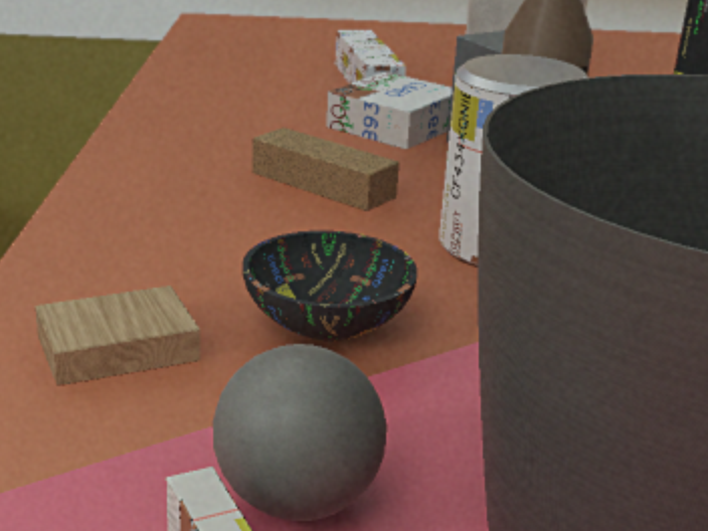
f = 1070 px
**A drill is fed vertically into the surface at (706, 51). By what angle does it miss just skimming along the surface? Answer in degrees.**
0

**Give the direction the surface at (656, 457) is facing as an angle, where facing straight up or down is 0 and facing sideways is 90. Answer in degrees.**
83

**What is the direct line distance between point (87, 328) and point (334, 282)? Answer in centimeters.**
14.2

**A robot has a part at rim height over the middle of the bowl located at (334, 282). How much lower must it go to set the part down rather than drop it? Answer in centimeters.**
3.0

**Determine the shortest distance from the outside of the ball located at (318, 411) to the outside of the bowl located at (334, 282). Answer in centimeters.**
7.1

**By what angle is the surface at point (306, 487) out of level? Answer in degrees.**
87

